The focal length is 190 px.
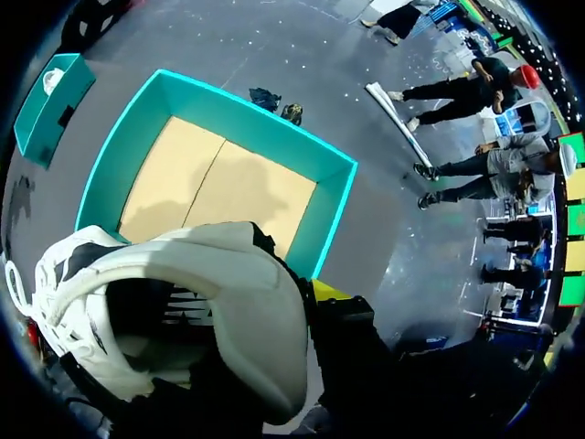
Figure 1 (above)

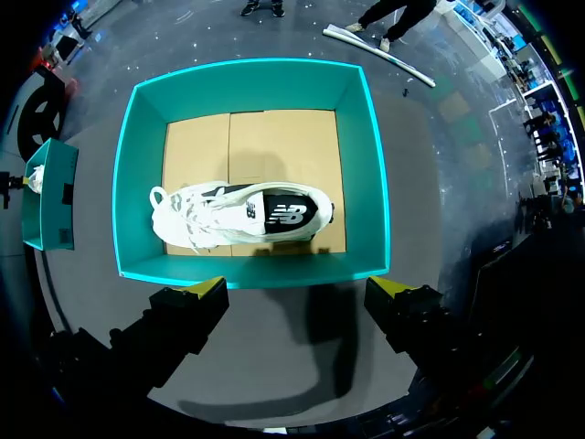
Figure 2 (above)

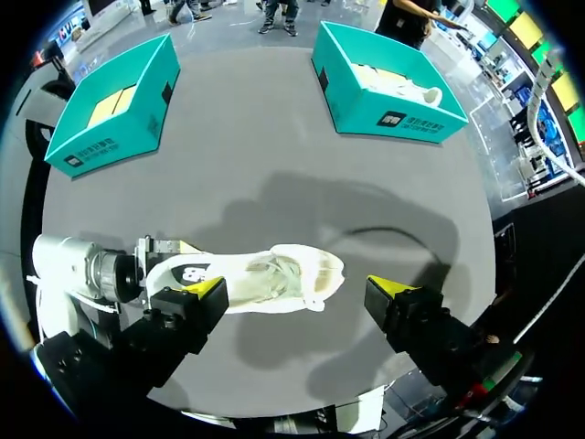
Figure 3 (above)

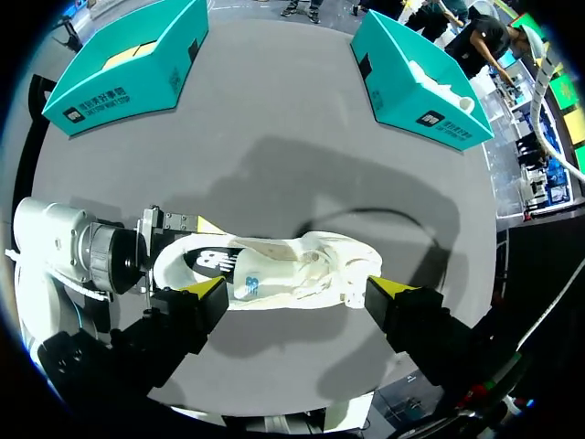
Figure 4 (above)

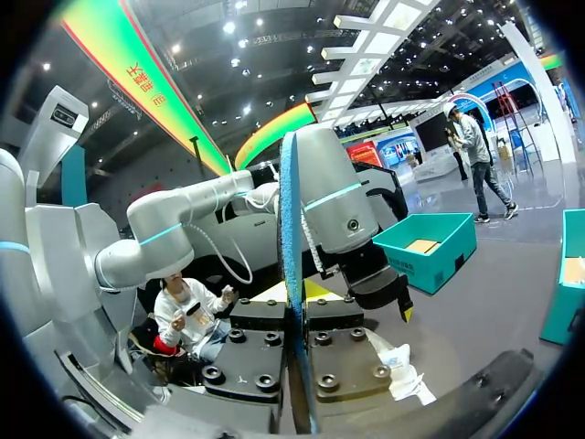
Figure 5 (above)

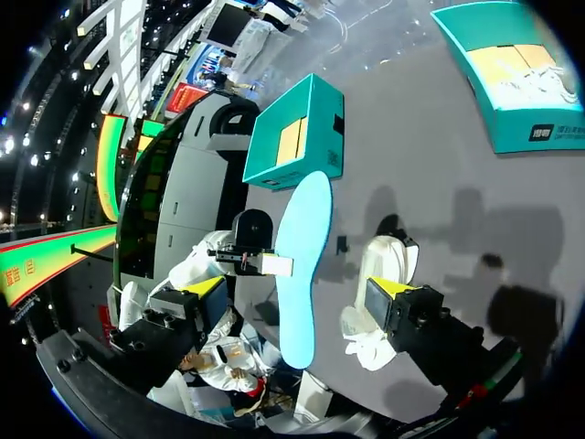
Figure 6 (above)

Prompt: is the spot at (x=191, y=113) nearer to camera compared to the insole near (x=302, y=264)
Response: no

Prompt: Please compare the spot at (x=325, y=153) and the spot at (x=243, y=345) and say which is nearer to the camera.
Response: the spot at (x=325, y=153)

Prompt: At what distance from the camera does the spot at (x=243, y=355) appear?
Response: about 105.0 cm

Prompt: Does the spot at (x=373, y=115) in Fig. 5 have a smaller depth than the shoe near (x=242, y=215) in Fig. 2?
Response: no

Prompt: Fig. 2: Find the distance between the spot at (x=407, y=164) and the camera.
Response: about 38.7 cm

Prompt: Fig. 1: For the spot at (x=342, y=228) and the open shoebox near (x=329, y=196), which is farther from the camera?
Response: the spot at (x=342, y=228)

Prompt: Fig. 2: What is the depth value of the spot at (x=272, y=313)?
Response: about 33.2 cm

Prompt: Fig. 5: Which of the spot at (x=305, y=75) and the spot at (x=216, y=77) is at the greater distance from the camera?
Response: the spot at (x=305, y=75)

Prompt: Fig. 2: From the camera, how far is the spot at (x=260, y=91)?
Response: about 28.0 cm

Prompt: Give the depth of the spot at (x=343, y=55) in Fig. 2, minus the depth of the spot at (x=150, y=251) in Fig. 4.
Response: 107.2 cm

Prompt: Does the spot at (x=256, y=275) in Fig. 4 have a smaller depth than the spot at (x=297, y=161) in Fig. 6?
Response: yes

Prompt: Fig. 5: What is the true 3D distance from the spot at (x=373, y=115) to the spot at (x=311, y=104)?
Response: about 284.4 cm

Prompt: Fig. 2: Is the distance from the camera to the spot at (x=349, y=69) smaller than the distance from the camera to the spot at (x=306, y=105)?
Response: yes

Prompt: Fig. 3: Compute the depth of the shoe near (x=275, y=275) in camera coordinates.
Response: about 24.6 cm

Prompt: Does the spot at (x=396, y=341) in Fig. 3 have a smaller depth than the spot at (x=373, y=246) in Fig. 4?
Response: yes

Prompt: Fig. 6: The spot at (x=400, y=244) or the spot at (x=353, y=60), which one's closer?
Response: the spot at (x=400, y=244)

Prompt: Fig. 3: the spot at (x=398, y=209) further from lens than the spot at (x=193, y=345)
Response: yes

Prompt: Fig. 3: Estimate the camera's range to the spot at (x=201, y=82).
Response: about 37.8 cm

